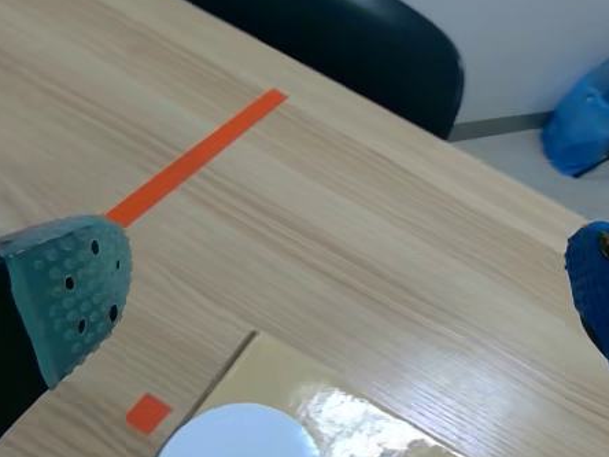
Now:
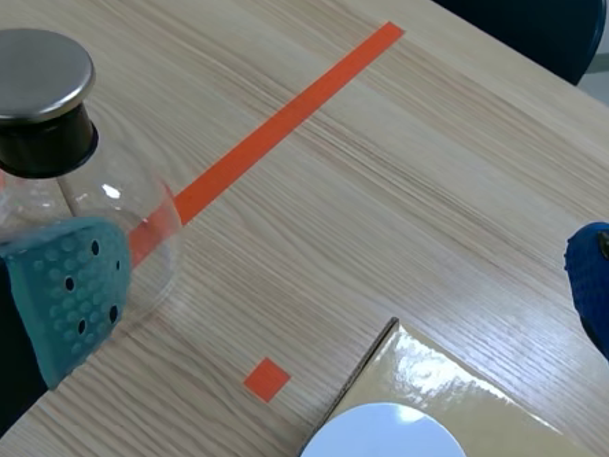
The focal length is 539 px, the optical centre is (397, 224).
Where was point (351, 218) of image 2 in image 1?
[234, 262]
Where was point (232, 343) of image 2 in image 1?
[113, 382]
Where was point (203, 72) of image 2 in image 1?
[91, 135]
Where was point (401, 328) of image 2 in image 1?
[262, 338]
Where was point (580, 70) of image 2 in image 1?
[447, 127]
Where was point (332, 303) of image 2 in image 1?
[214, 339]
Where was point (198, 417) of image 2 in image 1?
[75, 455]
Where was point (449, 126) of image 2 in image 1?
[328, 178]
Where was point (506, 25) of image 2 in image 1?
[381, 90]
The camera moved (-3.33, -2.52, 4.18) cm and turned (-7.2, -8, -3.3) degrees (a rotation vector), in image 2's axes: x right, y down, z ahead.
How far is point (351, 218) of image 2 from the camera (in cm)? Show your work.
Match in image 1: (234, 262)
Lens distortion: small
With the camera's turn undone = (234, 262) rotated by (7.2, 8, 3.3) degrees = (313, 187)
Shift in x = 313 - 351 = -38 px
Pixels from centre = 313 - 397 = -84 px
Depth = (focal length * move right - pixels from centre * move ahead) / shift = (539 * (-3.33) - (-84) * 4.18) / (-38) = (-1794.87 - (-351.12)) / (-38) = -1443.75 / (-38) = 38.0 cm
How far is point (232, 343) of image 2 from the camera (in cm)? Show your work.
Match in image 1: (113, 382)
Lens distortion: small
With the camera's turn undone = (113, 382) rotated by (7.2, 8, 3.3) degrees = (203, 291)
Shift in y = 291 - 343 = -52 px
Pixels from centre = 291 - 224 = 67 px
Depth = (focal length * move down - pixels from centre * move ahead) / shift = (539 * (-2.52) - 67 * 4.18) / (-52) = (-1358.28 - 280.06) / (-52) = -1638.34 / (-52) = 31.5 cm
